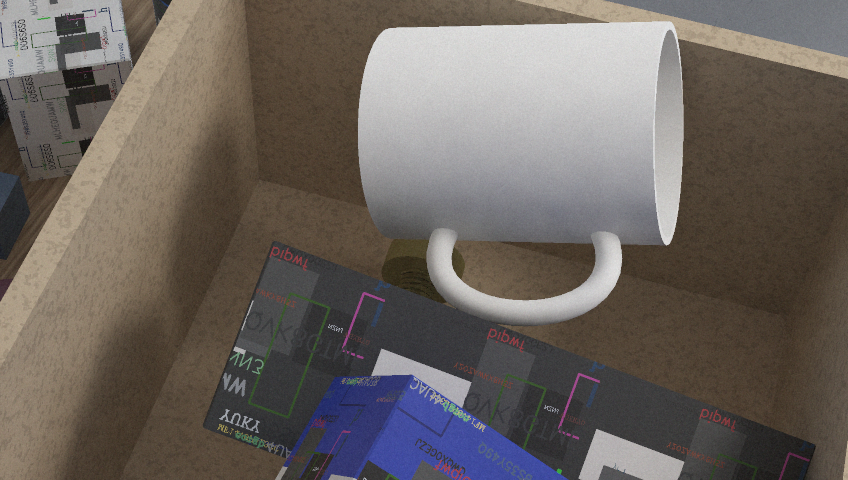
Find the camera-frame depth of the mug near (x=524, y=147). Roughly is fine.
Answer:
52 centimeters
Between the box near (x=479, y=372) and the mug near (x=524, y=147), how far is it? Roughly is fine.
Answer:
8 centimeters
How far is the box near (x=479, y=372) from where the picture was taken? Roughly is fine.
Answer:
51 centimeters
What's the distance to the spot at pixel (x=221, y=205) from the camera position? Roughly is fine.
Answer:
68 centimeters
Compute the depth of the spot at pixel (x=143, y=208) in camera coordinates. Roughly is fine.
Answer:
57 centimeters
